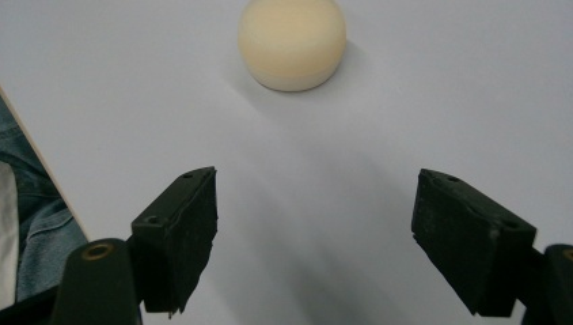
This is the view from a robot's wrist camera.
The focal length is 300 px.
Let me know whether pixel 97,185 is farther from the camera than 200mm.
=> no
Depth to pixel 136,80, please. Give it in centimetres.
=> 20.0cm, roughly.
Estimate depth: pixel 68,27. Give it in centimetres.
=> Maybe 23.1cm.
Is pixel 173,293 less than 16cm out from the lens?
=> yes
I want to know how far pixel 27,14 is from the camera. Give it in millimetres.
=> 243mm, roughly.
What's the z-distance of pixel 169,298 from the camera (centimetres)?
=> Looks like 6.7cm.
